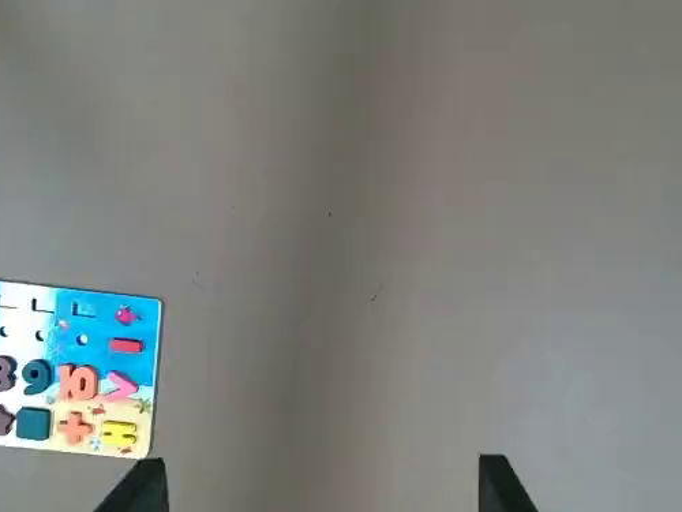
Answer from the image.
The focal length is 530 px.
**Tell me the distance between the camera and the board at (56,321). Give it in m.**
0.573 m

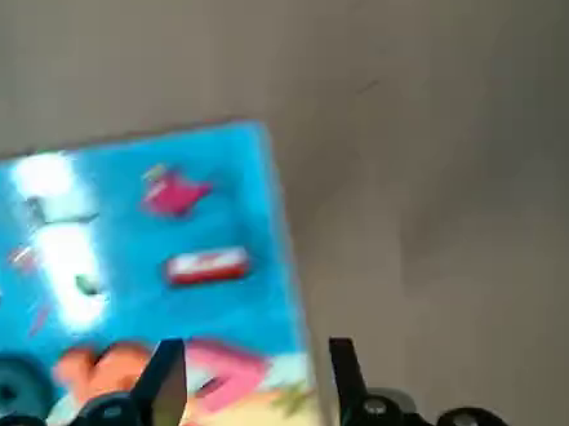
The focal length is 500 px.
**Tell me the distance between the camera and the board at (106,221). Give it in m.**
0.189 m

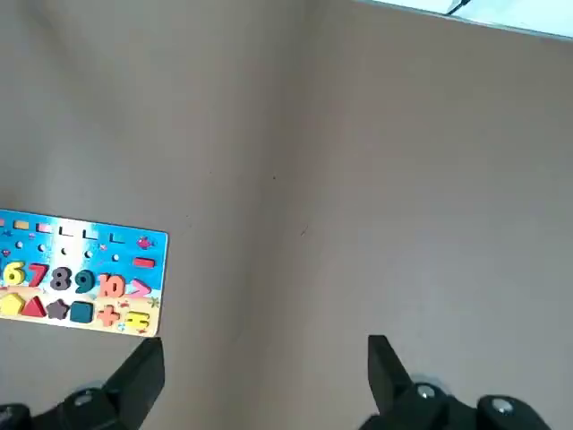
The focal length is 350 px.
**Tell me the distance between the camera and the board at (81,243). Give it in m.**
0.566 m

